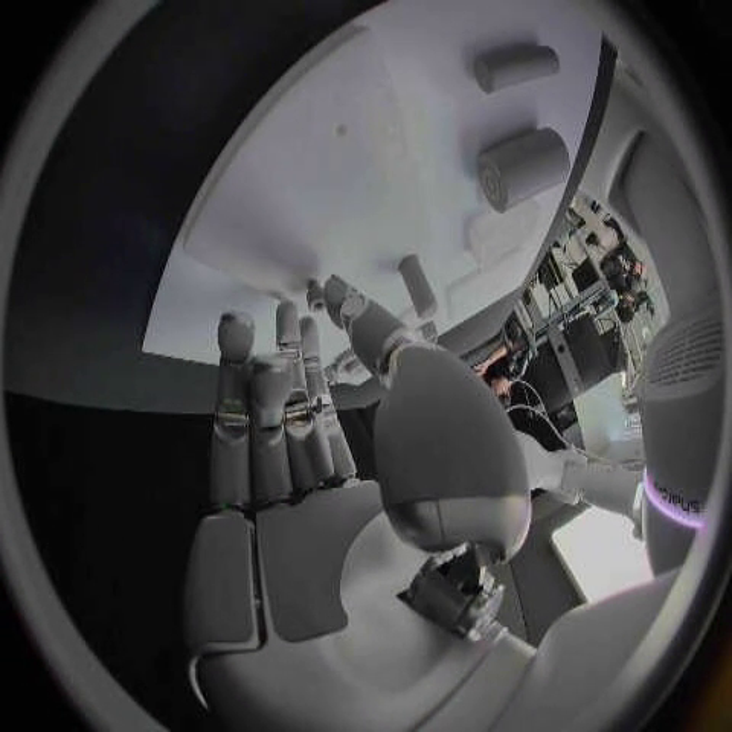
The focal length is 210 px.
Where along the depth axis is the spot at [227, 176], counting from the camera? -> Approximately 6.1cm
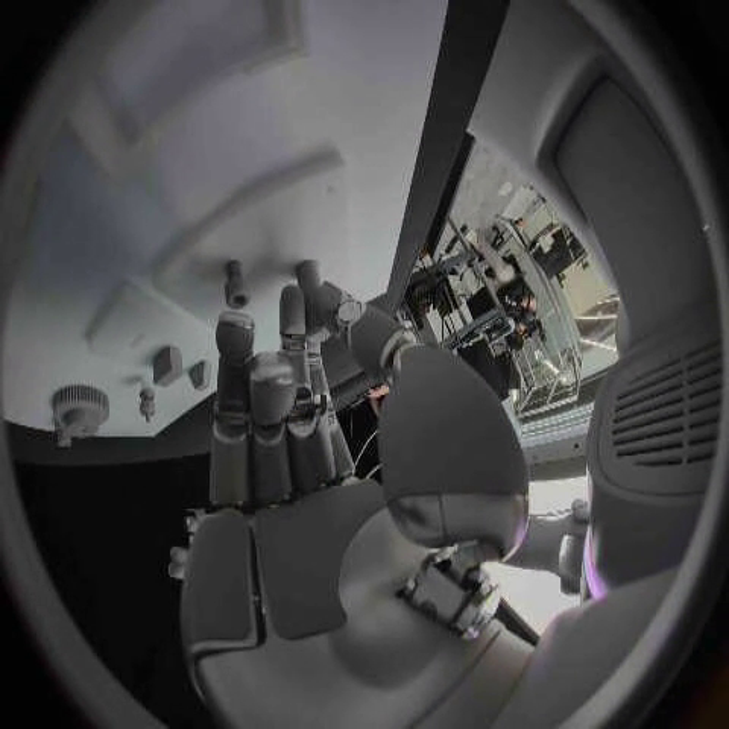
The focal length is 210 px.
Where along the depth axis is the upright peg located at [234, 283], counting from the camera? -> Approximately 9.0cm
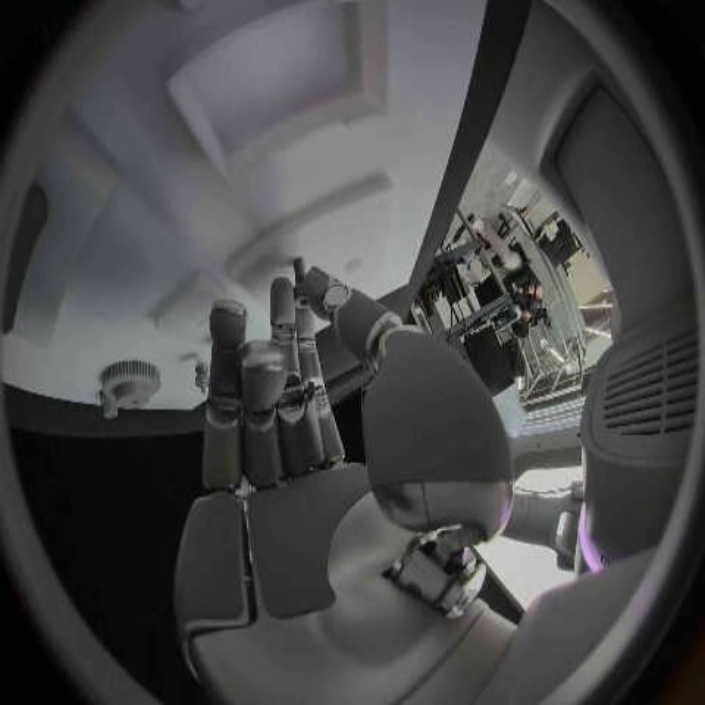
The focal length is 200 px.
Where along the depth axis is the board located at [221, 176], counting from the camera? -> Approximately 6.4cm
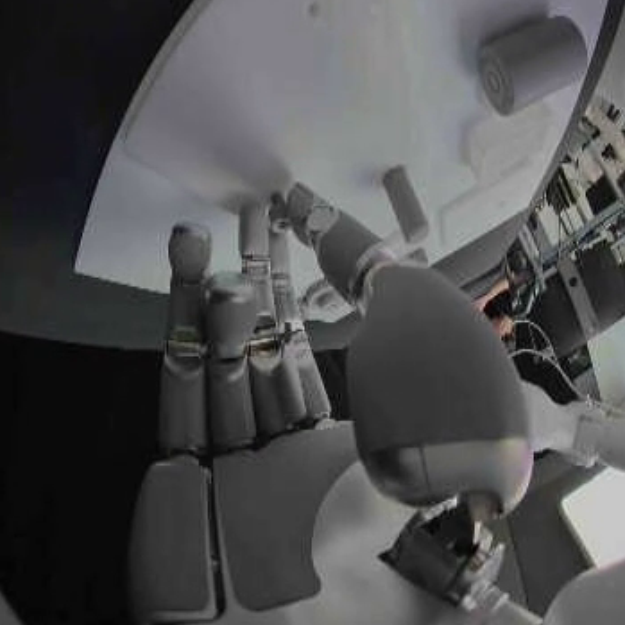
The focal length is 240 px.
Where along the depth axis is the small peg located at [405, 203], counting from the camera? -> Approximately 12.5cm
